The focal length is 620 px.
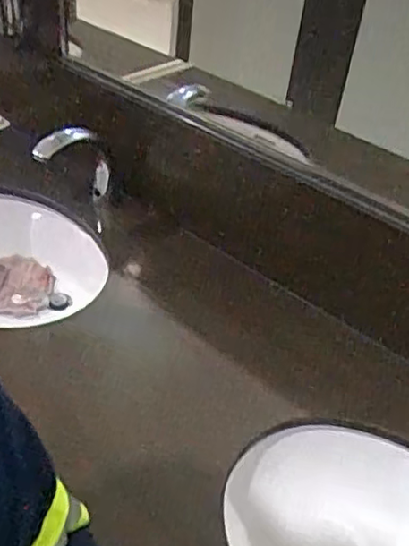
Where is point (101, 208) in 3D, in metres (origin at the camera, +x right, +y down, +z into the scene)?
(-0.208, -0.130, 1.253)

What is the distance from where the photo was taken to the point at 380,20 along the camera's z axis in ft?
3.13

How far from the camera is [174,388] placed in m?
0.89

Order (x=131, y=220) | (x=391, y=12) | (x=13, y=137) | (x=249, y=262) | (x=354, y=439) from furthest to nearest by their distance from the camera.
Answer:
(x=13, y=137)
(x=131, y=220)
(x=249, y=262)
(x=391, y=12)
(x=354, y=439)

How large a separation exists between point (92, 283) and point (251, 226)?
1.179 feet

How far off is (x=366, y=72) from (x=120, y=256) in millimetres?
591

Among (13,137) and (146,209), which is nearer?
(146,209)

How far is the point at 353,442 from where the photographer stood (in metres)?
0.89

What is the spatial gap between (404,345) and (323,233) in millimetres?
208

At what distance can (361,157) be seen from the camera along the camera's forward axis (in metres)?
1.51

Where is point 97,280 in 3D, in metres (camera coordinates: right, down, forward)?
(-0.215, 0.016, 1.240)

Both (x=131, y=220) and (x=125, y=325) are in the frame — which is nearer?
(x=125, y=325)

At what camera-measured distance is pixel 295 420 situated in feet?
2.83

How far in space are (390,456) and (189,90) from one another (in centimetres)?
75.9

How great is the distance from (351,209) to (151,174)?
1.374 ft

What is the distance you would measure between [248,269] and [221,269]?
0.185 feet

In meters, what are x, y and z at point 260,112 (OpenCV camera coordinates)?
(0.120, -0.343, 1.356)

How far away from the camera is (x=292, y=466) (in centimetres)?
89.8

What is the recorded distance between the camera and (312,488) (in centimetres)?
91.1

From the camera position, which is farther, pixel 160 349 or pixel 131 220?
pixel 131 220

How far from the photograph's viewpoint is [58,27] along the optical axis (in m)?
1.16

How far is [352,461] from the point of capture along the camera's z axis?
900mm

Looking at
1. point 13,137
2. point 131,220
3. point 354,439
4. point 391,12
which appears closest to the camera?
point 354,439
